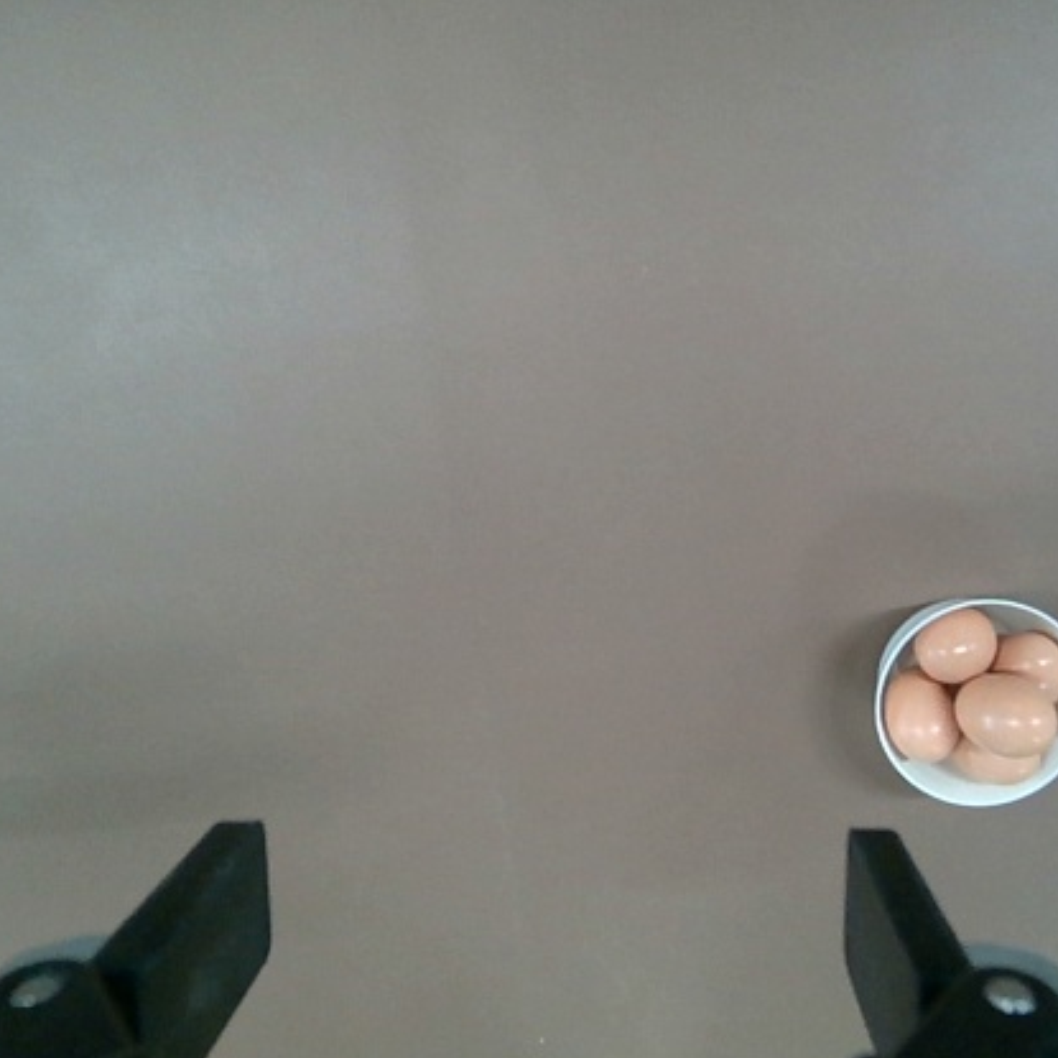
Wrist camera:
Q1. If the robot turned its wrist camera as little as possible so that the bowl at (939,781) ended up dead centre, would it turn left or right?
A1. right

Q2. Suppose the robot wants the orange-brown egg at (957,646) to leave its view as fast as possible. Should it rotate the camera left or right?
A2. left

